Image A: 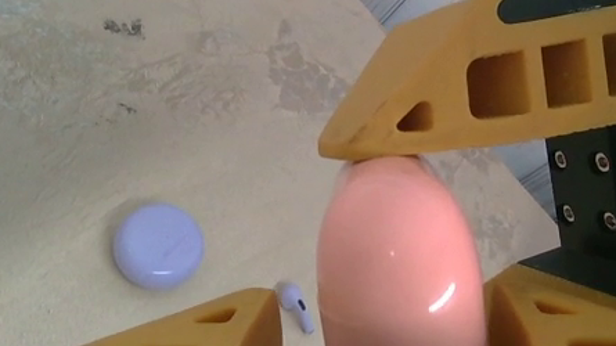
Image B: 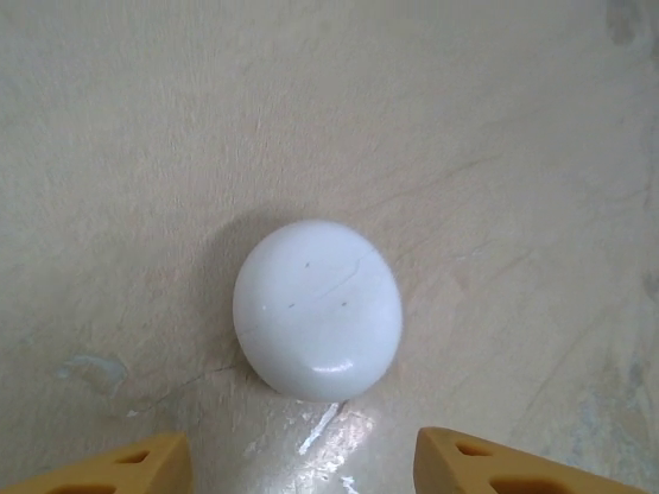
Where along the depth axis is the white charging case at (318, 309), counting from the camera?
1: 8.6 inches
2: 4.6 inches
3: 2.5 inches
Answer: 2
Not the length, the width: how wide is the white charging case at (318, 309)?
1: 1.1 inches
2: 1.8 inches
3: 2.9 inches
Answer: 2
